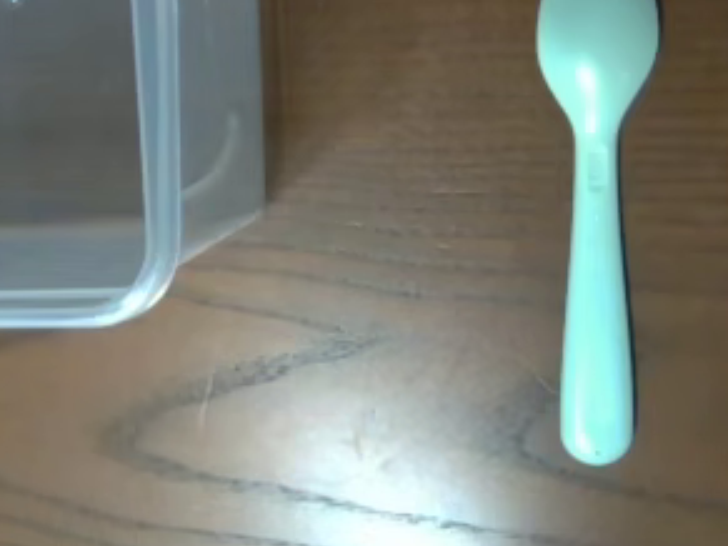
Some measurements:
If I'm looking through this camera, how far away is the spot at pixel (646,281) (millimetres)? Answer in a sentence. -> From the lens, the spot at pixel (646,281) is about 247 millimetres away.
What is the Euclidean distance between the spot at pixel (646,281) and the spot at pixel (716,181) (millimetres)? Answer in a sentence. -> The real-world distance between the spot at pixel (646,281) and the spot at pixel (716,181) is approximately 35 millimetres.
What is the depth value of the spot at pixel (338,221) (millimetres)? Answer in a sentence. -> The depth at the spot at pixel (338,221) is 264 millimetres.
